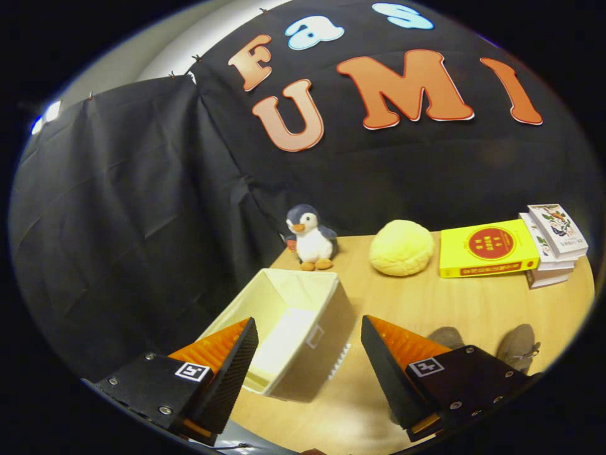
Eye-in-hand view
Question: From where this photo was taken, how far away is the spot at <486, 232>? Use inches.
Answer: 15.4 in.

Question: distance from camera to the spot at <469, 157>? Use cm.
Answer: 43.1 cm.

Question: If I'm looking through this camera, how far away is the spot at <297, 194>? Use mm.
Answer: 937 mm.

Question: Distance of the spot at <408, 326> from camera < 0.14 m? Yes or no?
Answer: No.

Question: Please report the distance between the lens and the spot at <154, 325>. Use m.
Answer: 0.612 m.

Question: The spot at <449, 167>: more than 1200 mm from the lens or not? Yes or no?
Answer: No.

